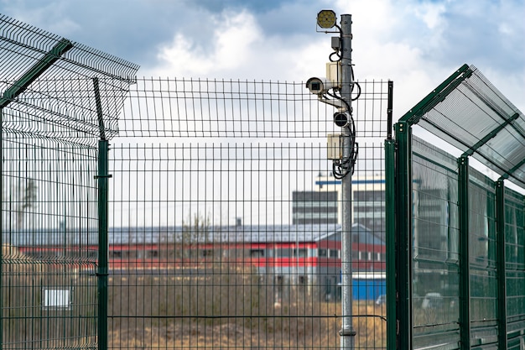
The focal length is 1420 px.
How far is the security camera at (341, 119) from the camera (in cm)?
1495.7
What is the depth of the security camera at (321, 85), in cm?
1557.4
